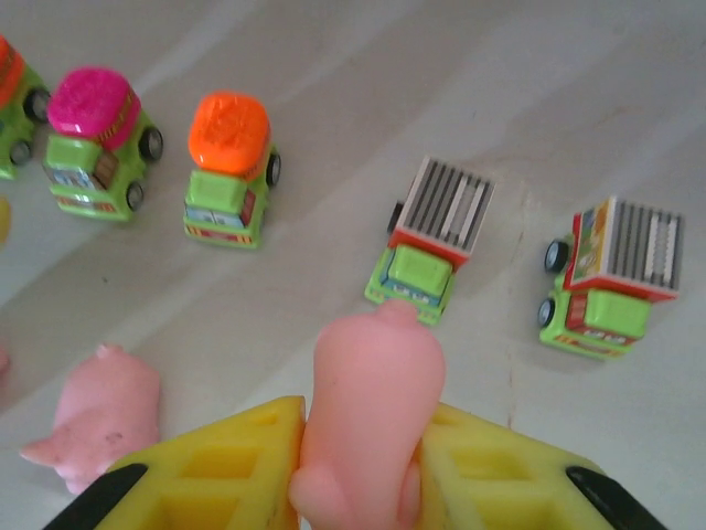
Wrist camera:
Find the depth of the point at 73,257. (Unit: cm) The depth is 17.4 centimeters.
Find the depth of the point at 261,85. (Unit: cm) The depth is 19.2 centimeters.
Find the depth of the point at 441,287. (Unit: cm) The depth is 14.3 centimeters.
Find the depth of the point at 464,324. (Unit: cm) The depth is 16.8 centimeters.
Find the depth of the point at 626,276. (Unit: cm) The depth is 13.5 centimeters.
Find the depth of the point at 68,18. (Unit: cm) The depth is 20.0 centimeters.
